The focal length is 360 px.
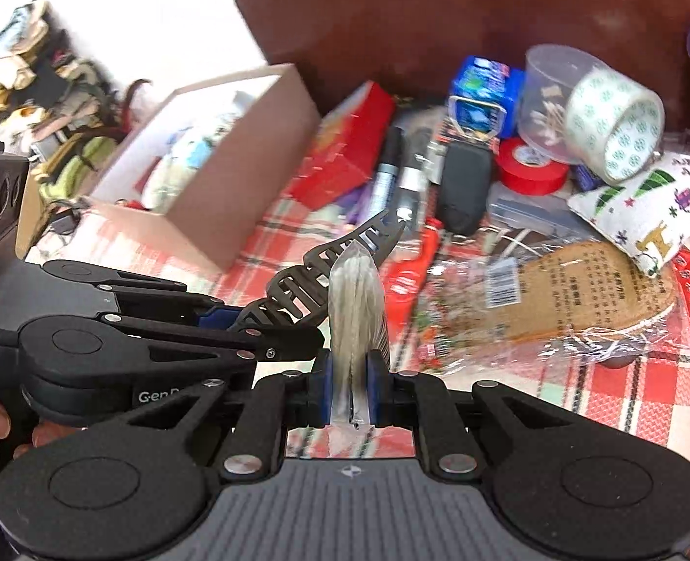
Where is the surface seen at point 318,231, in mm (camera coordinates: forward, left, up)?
(398, 29, 53)

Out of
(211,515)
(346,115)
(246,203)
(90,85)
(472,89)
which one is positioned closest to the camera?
(211,515)

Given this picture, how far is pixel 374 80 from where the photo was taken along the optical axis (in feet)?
1.319

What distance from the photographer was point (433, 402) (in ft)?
0.265

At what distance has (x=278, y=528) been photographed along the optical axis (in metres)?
0.043

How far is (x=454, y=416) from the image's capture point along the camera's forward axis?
0.074m

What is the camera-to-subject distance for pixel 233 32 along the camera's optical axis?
0.423 meters

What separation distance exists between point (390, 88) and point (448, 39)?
107mm

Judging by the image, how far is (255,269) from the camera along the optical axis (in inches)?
16.05

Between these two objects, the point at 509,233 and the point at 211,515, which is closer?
the point at 211,515

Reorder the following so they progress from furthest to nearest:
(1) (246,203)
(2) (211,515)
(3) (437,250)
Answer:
1. (1) (246,203)
2. (3) (437,250)
3. (2) (211,515)

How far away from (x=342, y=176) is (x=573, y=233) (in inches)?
8.76

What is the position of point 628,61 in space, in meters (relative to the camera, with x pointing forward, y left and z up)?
(0.218, -0.267, 0.204)

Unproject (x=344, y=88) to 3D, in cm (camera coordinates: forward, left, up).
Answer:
(43.1, 0.2, 25.0)

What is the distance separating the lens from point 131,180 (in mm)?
542

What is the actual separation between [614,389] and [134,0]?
0.807 meters

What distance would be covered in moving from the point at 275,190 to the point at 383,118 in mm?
164

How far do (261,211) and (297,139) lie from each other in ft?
0.364

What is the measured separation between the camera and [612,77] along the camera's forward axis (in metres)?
0.189

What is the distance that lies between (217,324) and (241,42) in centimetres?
46.0

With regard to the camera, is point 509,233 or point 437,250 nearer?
point 509,233

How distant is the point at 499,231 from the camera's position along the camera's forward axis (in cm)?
32.0

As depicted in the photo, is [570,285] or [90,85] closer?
[570,285]
